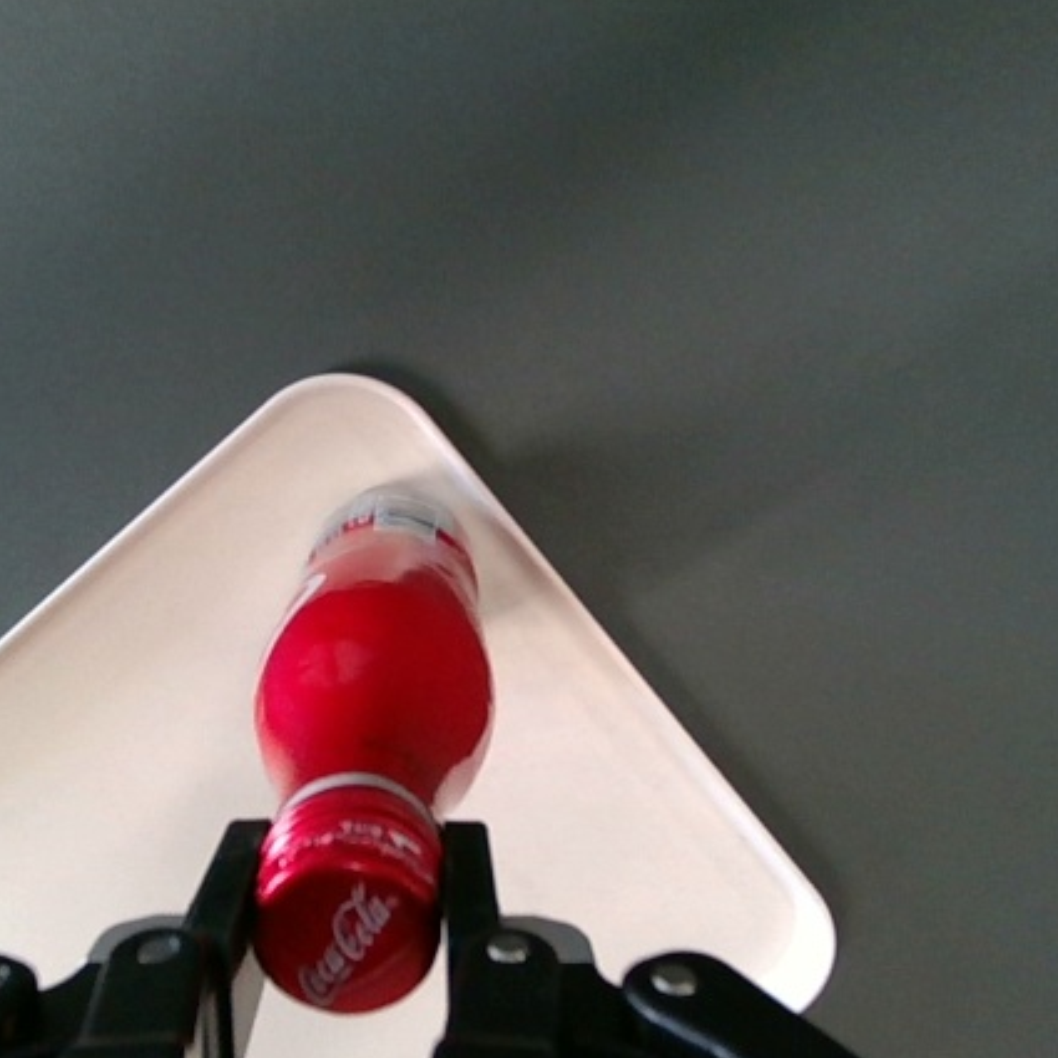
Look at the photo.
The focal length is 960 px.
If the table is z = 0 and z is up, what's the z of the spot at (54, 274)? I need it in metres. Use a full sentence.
Measured up from the table, the spot at (54, 274) is at 0.000 metres.
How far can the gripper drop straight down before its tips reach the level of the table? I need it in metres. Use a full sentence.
The tool tip's height over the table is 0.157 metres.
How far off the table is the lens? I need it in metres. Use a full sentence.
The lens's height over the table is 0.298 metres.
